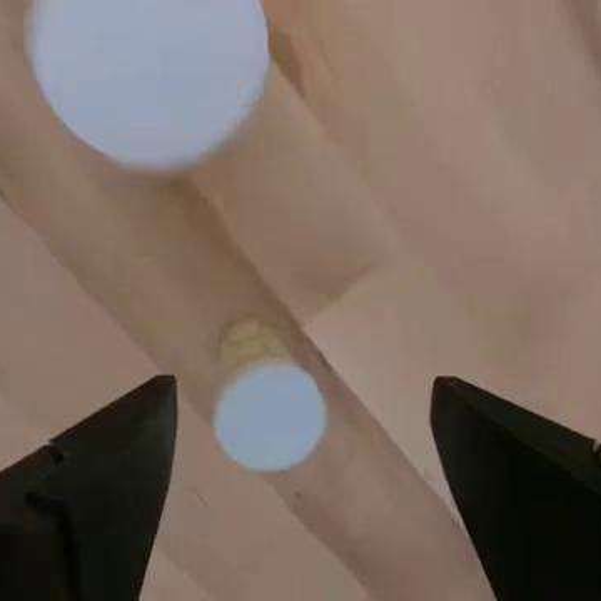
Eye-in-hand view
[request] Tell me the gap between the fingertips and the white cap @ [151, 65]. Give it in inches.
[reply] ~2.7 inches.
